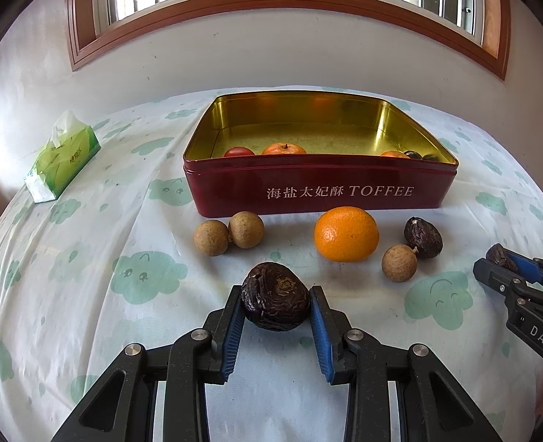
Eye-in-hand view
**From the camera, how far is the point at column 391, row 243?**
Approximately 15.2 centimeters.

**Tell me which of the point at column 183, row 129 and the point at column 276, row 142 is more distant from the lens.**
The point at column 183, row 129.

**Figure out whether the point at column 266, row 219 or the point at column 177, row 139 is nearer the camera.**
The point at column 266, row 219.

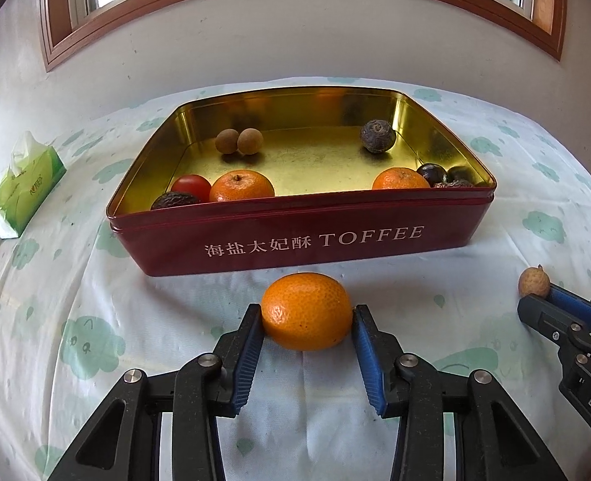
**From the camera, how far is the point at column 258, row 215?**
Approximately 11.8 centimeters.

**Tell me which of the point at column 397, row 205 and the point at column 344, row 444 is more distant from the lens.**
The point at column 397, row 205.

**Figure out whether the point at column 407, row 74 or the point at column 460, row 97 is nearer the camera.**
The point at column 460, row 97.

